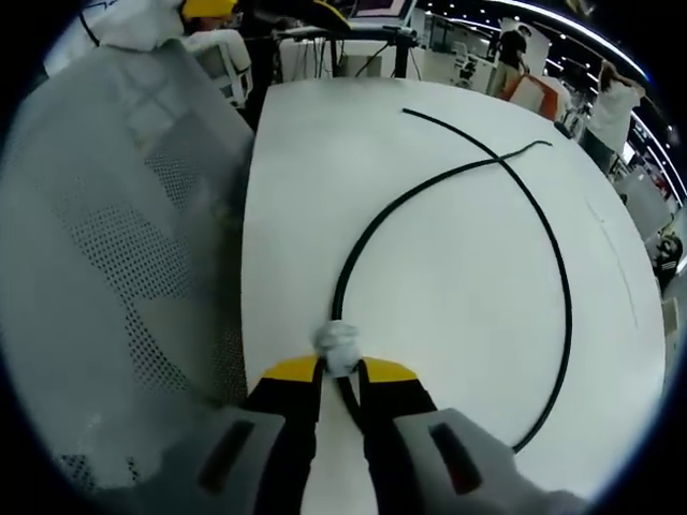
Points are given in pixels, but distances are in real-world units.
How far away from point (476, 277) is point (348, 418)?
0.442ft

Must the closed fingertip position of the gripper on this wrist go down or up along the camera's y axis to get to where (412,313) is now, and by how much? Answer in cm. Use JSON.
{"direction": "up", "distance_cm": 2.5}

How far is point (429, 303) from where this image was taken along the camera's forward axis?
5.65 inches

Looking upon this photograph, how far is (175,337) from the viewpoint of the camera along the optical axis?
0.390ft

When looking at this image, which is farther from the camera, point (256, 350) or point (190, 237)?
point (190, 237)

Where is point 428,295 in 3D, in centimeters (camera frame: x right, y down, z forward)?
(5.9, 2.6, 14.6)

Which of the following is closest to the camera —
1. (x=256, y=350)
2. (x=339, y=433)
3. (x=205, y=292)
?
(x=339, y=433)

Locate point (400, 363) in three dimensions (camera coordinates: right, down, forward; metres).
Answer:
(0.035, 0.064, 0.123)

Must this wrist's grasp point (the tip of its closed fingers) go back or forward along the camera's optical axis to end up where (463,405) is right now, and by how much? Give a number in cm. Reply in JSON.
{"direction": "back", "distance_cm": 1.9}

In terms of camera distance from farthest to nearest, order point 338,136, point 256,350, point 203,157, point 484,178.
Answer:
point 338,136, point 484,178, point 203,157, point 256,350

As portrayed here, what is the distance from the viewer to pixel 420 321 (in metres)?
0.137

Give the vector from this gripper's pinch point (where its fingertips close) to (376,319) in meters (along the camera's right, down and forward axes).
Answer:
(0.017, -0.023, 0.013)

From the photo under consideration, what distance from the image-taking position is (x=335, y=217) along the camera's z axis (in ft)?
0.594

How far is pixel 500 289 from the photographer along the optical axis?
0.147 meters

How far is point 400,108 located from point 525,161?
9.00 inches

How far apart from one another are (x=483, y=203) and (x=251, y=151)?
288 millimetres

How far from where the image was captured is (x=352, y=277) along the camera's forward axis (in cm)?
15.4

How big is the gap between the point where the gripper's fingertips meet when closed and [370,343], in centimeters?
1.6

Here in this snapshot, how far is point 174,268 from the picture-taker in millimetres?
136

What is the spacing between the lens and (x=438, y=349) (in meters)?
0.127

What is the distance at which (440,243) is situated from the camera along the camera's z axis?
0.169 meters

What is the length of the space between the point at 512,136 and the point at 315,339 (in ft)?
1.585

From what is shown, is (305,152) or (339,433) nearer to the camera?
(339,433)

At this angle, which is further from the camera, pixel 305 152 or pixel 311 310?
pixel 305 152

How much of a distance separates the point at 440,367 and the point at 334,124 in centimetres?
29.8

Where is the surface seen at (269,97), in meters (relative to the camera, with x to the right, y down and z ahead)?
(-0.147, -0.322, 0.350)

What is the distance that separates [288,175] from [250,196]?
0.043 metres
